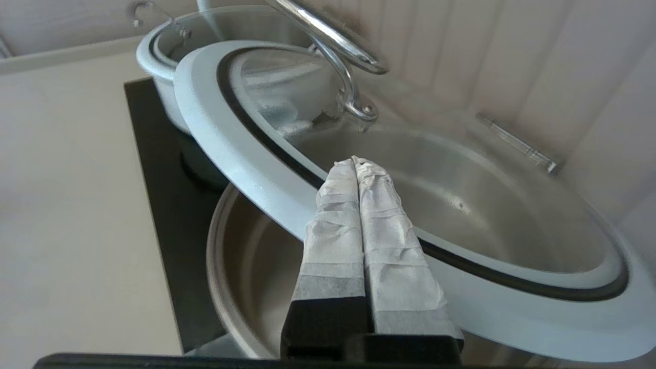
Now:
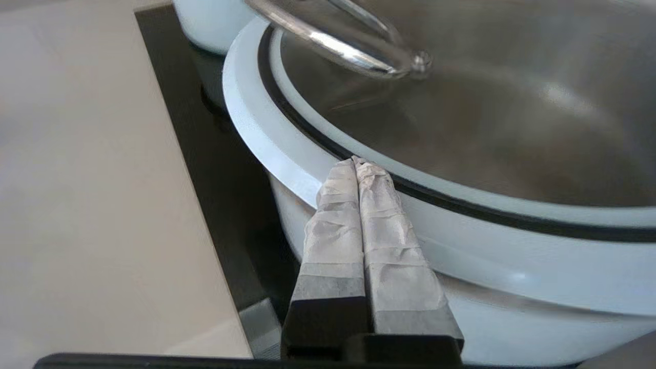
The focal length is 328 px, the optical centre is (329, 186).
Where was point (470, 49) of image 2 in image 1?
[398, 168]
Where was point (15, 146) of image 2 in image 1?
[12, 225]
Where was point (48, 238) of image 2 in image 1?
[41, 323]
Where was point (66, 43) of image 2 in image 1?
[62, 110]
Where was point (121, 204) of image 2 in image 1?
[105, 291]
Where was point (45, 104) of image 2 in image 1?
[40, 180]
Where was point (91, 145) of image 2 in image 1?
[81, 229]
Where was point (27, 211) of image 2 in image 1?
[23, 295]
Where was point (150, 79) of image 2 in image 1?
[136, 161]
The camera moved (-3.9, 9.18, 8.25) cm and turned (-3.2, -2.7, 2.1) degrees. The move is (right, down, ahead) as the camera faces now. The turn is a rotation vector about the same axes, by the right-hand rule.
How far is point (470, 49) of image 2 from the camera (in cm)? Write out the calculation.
Match in image 1: (398, 168)
Lens distortion: small
With the camera's turn undone = (398, 168) rotated by (3.2, 2.7, -2.1) degrees = (414, 146)
Parallax in y = 146 − 49 = 97 px
Pixels from centre = 146 − 186 = -40 px
Depth = (focal length × move down − pixels from centre × move ahead) ÷ parallax = (328 × 9.18 − (-40) × 8.25) ÷ 97 = (3011.04 − (-330)) ÷ 97 = 3341.04 ÷ 97 = 34.4 cm
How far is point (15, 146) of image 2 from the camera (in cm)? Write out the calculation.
Match in image 1: (12, 225)
Lens distortion: too large to triangulate
Estimated depth ≈ 38.2 cm
